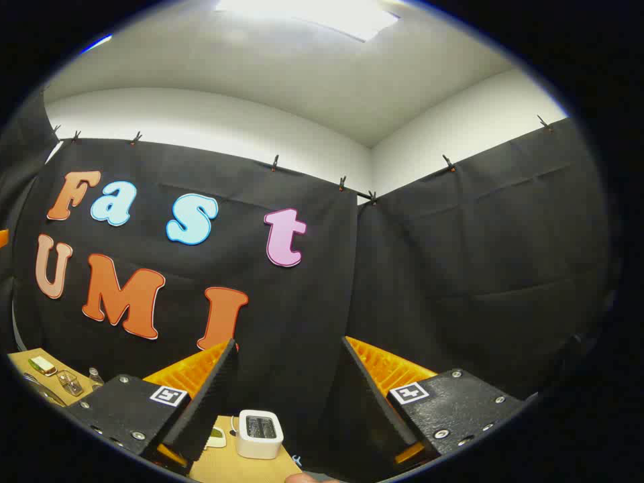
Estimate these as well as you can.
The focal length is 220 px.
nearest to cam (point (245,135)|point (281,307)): point (281,307)
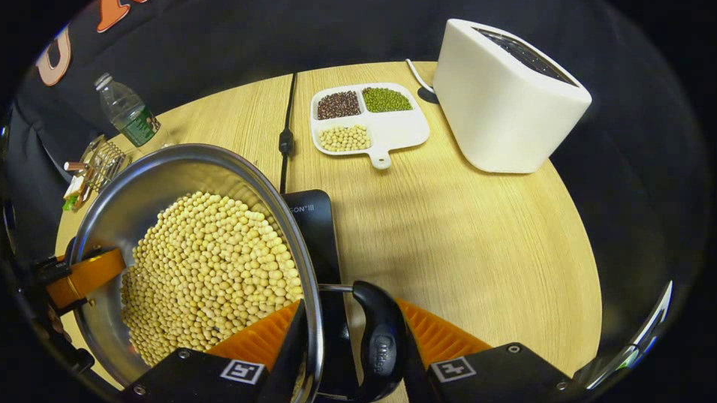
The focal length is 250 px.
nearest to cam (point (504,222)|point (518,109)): point (518,109)
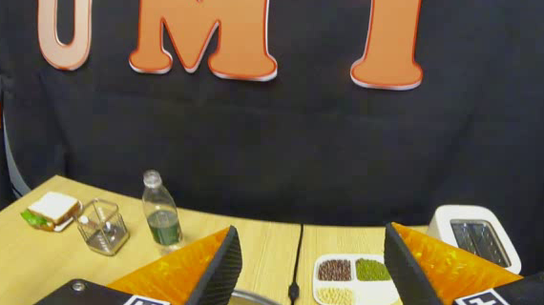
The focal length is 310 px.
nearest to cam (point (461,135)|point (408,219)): point (461,135)
